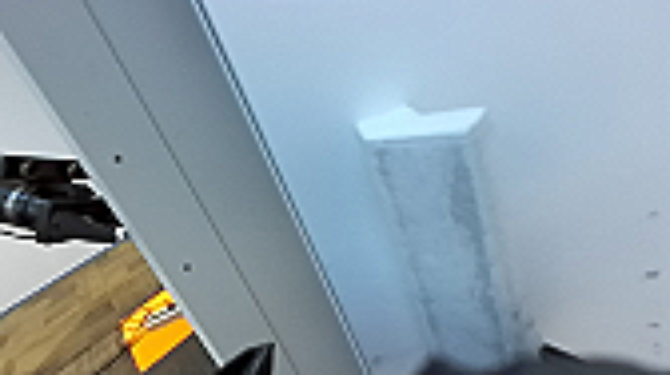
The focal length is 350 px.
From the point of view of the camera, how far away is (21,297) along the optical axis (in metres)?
1.744

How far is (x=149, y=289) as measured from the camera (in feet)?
7.499

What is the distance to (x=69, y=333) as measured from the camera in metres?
2.164

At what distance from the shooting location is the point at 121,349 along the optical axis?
1.848 m

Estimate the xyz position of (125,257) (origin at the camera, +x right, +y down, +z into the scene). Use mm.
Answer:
(-1660, 552, 2883)

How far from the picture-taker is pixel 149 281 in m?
2.365

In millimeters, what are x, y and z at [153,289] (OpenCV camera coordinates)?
(-1120, 641, 2263)

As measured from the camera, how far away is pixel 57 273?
72.76 inches

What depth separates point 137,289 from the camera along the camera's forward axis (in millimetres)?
2348

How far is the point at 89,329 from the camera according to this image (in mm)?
2130

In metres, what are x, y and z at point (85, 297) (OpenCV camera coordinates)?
(-1.750, 0.776, 2.528)

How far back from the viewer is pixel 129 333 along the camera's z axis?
1.956 m
